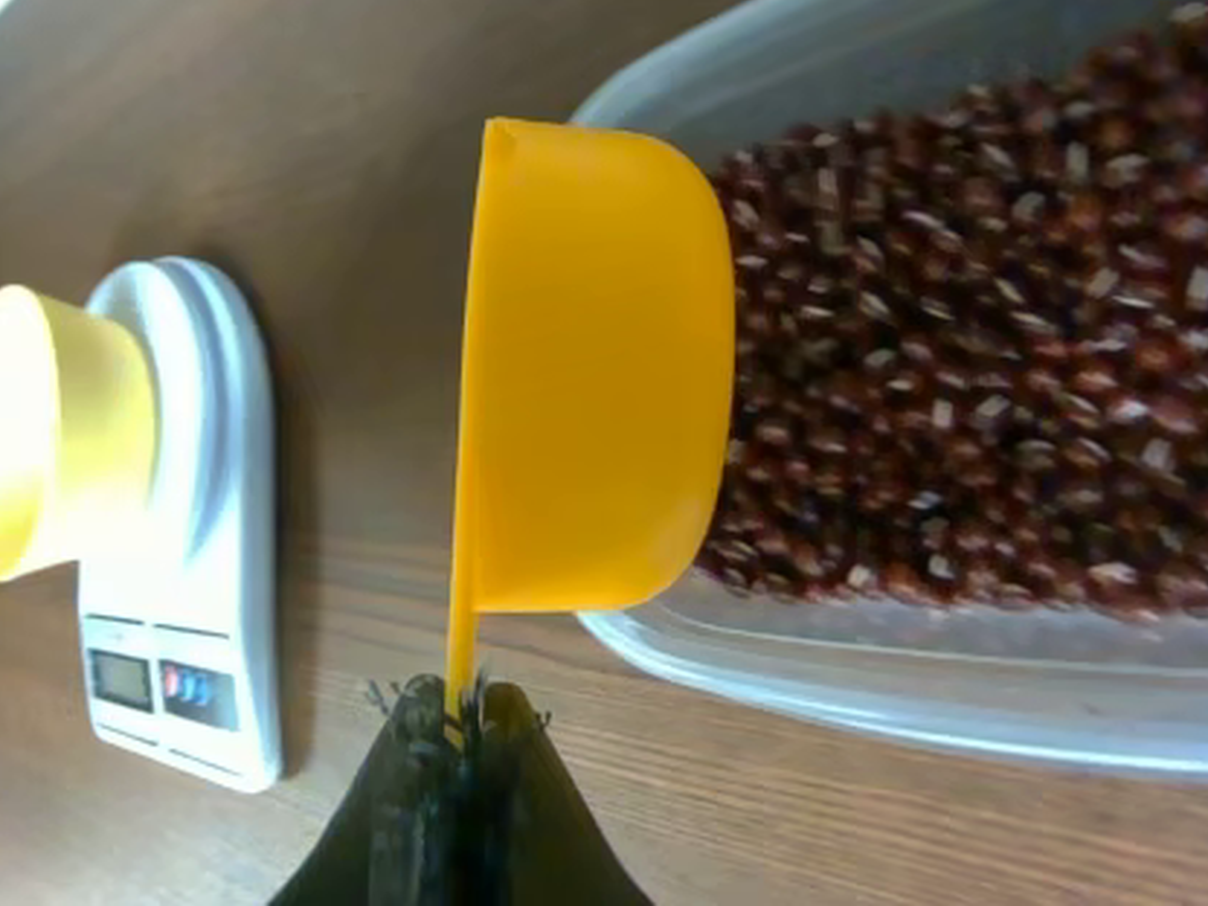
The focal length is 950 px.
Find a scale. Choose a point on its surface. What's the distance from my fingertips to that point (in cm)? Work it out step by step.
Where the fingertips would meet: at (474, 728), depth ≈ 9.5 cm
Scale: at (178, 602), depth ≈ 39.4 cm
Ahead = object depth - fingertip depth = 39.4 - 9.5 = 29.9 cm
Right of the fingertips ≈ -12.4 cm
Down from the fingertips ≈ 5.7 cm
Total distance = sqrt(ahead^2 + right^2 + down^2) = sqrt(29.9^2 + (-12.4)^2 + 5.7^2) = 32.9 cm
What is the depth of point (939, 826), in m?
0.199
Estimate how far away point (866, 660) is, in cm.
14.3
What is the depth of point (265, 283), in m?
0.408
